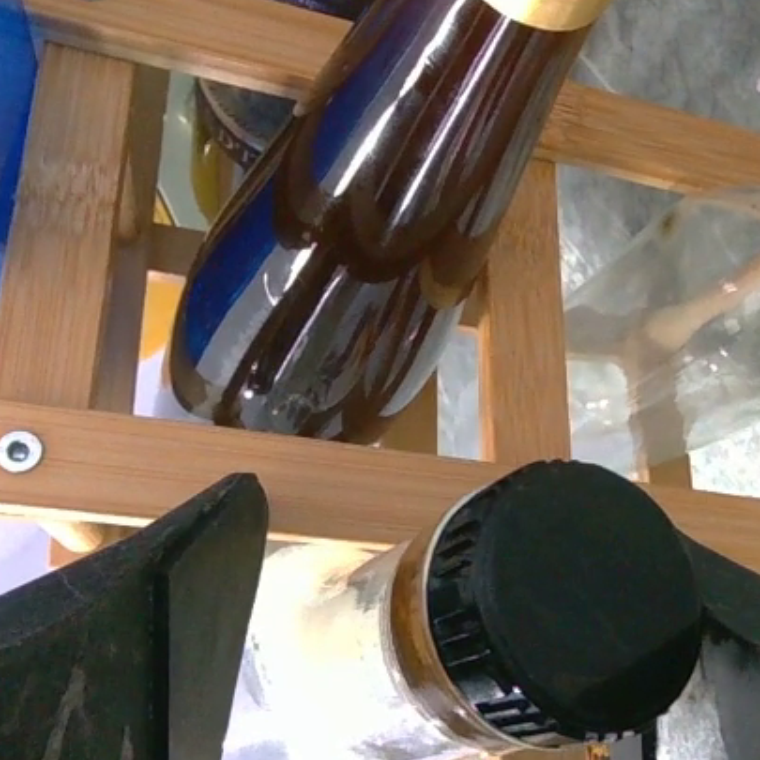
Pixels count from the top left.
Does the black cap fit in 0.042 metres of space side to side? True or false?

true

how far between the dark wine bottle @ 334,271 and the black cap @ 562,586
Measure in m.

0.116 metres

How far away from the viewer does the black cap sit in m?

0.081 metres

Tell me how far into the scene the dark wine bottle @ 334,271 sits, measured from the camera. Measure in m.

0.180 metres

